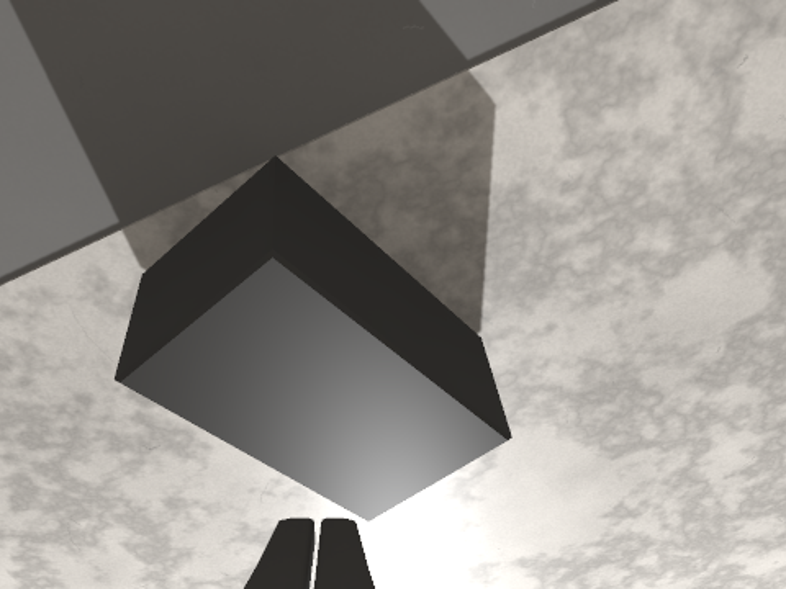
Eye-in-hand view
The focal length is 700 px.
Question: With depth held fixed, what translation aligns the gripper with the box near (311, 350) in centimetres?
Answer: 0.3 cm to the left, 1.6 cm up.

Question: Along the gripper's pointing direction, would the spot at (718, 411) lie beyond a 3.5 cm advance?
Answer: Yes.

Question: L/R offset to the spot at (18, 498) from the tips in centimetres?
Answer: 9.0 cm to the left.

